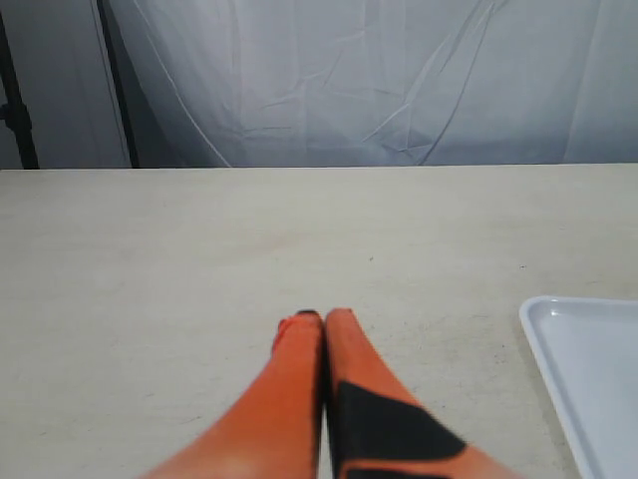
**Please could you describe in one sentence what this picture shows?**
Orange and black gripper fingers reach over a light wooden table, with a small red item at their tips, part of a whitish tray on the right, and a grey sheet hanging behind.

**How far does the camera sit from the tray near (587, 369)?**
377 millimetres

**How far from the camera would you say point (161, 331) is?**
413 millimetres

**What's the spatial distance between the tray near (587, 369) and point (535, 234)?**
208 millimetres

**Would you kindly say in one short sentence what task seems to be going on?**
A gripper seems to be handling a small red item, perhaps to place it in the tray.

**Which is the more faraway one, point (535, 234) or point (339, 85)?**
point (339, 85)

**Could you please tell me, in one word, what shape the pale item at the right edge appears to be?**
Rectangular

